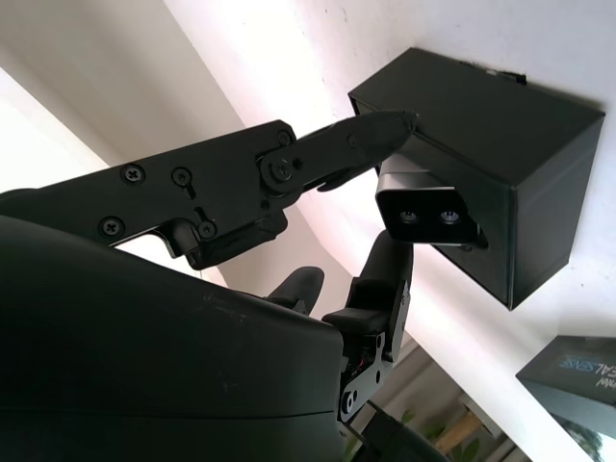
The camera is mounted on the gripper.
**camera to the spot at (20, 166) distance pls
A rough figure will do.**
Approx. 77 cm

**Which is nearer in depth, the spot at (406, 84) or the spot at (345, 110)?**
The spot at (406, 84)

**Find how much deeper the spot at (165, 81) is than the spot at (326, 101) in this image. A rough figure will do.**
Approx. 57 cm

